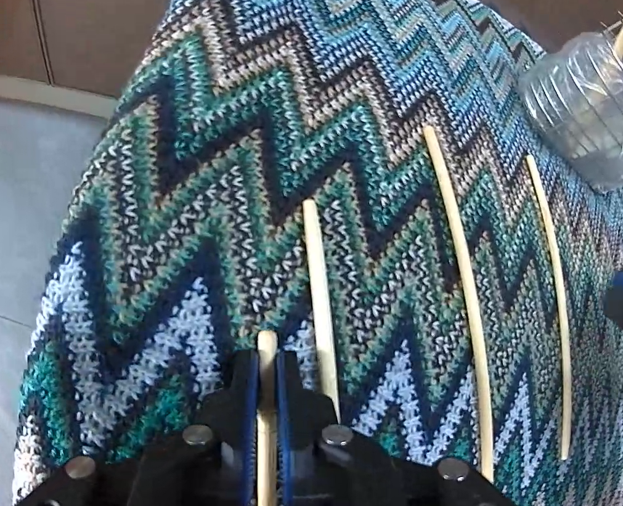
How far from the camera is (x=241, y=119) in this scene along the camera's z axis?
13.8 cm

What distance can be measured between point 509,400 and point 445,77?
18.9cm

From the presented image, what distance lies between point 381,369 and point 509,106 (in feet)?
0.71

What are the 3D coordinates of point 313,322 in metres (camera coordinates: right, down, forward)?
(0.001, 0.025, 0.133)

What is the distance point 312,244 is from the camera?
0.14 meters

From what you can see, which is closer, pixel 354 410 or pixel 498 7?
pixel 354 410

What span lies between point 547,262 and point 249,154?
0.19 meters

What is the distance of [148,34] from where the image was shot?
392 mm

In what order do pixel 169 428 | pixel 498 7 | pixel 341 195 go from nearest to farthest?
pixel 169 428, pixel 341 195, pixel 498 7

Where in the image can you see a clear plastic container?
[582,118]

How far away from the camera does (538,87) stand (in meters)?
0.23

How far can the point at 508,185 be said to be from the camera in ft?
0.67

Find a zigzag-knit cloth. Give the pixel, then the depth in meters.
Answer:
[249,167], 0.137 meters

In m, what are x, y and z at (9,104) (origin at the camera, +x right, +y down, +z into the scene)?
(-0.560, -0.291, 0.505)

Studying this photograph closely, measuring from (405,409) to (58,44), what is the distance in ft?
1.94

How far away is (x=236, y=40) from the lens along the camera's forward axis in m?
0.14

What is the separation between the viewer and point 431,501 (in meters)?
0.06

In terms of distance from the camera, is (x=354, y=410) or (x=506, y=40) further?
(x=506, y=40)

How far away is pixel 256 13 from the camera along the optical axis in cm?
15.1
